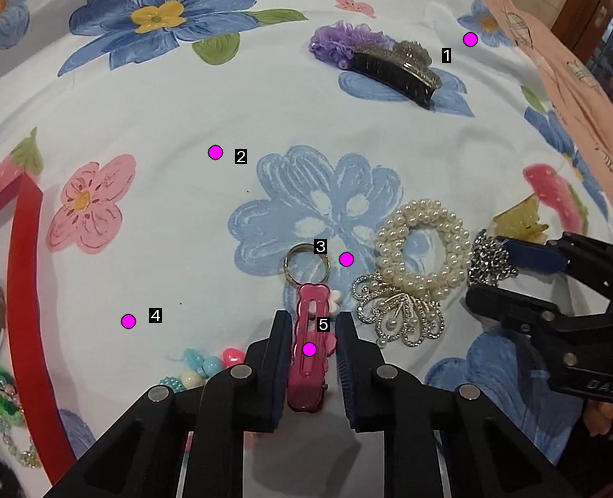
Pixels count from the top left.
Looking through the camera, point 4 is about 114 millimetres away.
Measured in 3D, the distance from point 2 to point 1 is 510 millimetres.
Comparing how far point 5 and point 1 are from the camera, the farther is point 1.
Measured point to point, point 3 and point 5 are 53 millimetres apart.
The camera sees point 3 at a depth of 142 millimetres.
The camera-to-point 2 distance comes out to 159 millimetres.
